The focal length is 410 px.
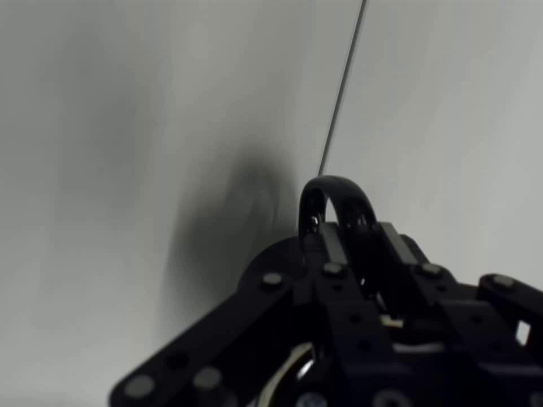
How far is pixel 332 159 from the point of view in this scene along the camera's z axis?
25.3 centimetres

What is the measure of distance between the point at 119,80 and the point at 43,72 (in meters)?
0.031

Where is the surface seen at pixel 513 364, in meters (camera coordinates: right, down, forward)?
(0.048, 0.032, 0.082)

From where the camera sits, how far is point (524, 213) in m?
0.337

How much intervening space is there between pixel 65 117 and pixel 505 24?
0.284 metres

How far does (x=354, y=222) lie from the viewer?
0.158m

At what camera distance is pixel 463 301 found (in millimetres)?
106

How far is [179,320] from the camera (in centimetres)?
23.7

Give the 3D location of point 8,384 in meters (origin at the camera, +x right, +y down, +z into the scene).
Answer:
(-0.130, 0.090, 0.209)

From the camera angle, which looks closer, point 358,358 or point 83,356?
point 358,358

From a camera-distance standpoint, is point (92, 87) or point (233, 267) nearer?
point (92, 87)

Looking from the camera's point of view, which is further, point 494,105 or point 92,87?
point 494,105

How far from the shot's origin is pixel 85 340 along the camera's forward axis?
21.9 cm

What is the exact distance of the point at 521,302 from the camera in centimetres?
11.1

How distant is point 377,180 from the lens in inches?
10.62

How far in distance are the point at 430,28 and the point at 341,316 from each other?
0.227m

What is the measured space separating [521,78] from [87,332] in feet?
1.084
